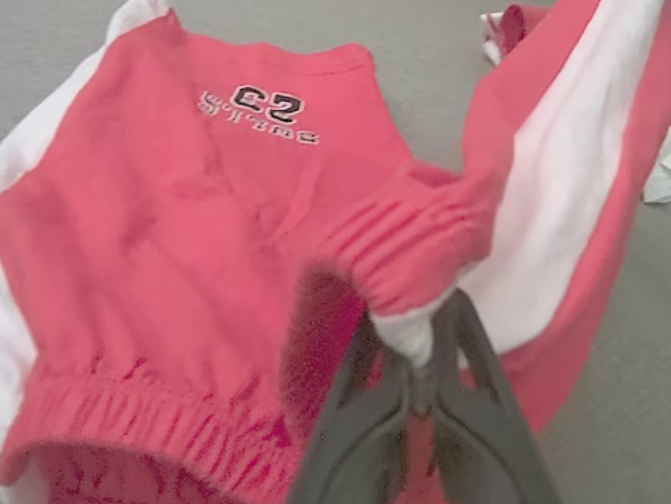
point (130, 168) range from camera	0.266 m
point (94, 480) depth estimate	0.191 m
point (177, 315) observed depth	0.213 m
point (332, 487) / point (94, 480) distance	0.144 m
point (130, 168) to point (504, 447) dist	0.225 m
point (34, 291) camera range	0.206 m
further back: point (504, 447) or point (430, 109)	point (430, 109)
